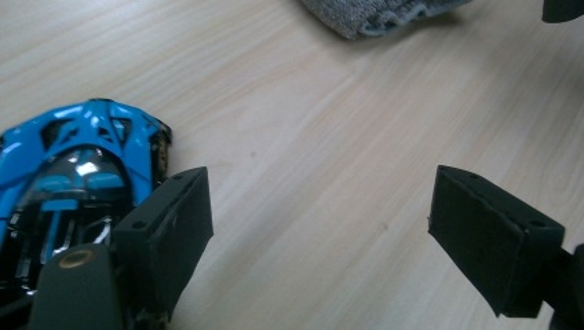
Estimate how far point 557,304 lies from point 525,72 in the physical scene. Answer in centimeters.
26.0 cm
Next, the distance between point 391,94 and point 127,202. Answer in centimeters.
17.8 cm
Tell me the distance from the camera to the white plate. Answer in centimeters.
The camera can't see the white plate from here.
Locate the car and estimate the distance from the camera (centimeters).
68,165, 12.8 cm
